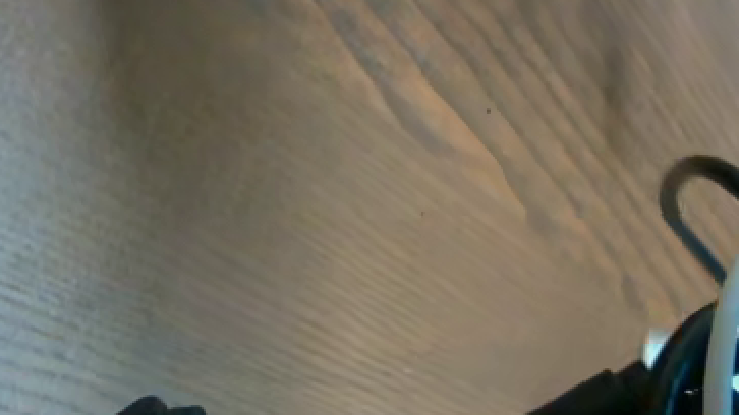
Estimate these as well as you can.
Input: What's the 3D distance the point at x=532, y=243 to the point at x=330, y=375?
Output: 11 centimetres
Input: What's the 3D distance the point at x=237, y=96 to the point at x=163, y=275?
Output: 7 centimetres
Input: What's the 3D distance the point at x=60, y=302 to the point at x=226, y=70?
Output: 9 centimetres
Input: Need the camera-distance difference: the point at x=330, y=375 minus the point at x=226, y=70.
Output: 5 centimetres
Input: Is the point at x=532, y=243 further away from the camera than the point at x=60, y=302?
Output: Yes
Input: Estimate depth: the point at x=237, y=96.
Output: 23 centimetres
